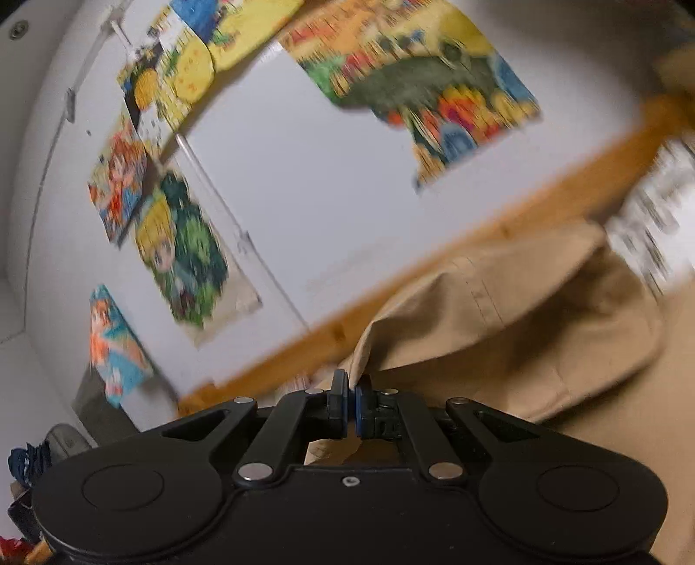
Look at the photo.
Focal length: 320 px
Find the distance between the point at [80, 311] and the camera. In m, please. A rough figure will do.
0.89
how much deeper in the frame is the point at [227, 338] than the point at [362, 161]
In m, please. A rough figure will do.
0.20
How big is the depth gap between the point at [298, 289] and the point at [517, 221]? In m, please. A rough figure will do.
0.21
Find the depth of the point at [329, 316]. In m, please. A rough figure will do.
0.54
Camera distance of the point at [451, 147]? In m, please. A rough figure will do.
0.39
